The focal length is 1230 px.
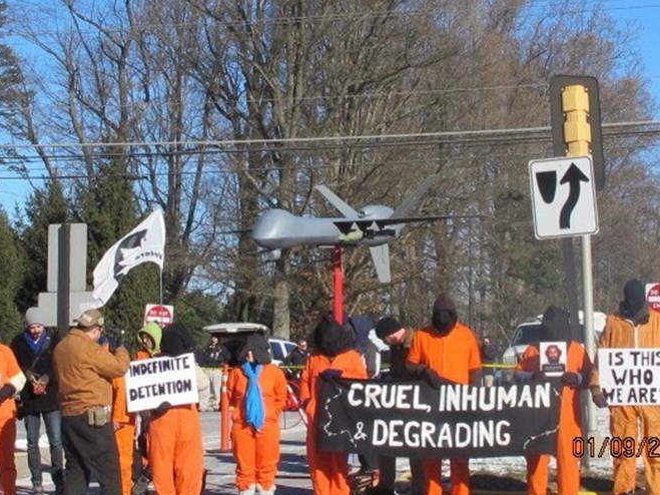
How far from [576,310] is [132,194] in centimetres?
3174

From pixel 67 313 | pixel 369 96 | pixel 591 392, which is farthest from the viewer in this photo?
pixel 369 96

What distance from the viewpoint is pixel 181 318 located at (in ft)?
151

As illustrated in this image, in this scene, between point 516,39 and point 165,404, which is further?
point 516,39

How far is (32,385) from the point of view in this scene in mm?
13223

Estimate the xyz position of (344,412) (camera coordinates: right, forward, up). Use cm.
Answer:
(13, 1127, -151)

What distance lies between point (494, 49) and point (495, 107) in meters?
2.47

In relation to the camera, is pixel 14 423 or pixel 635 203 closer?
pixel 14 423

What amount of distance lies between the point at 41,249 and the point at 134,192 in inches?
237

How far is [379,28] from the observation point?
40016 mm

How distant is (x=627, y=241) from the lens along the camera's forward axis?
4779 cm

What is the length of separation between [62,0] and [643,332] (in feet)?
142

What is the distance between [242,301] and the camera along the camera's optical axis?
47642mm

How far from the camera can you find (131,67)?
5033cm

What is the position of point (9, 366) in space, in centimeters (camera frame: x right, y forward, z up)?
(-300, 1156, -111)

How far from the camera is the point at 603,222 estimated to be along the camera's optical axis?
46054 millimetres

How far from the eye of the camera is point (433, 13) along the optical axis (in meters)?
40.8

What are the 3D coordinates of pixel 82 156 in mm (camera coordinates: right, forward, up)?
(-7688, 38389, 2817)

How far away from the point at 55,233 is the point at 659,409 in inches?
284

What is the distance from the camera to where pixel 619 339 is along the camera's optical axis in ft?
35.7

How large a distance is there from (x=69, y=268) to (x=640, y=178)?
35122 millimetres

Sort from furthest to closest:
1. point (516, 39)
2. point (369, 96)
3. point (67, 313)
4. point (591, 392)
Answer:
point (516, 39)
point (369, 96)
point (67, 313)
point (591, 392)

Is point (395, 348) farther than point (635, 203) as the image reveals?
No
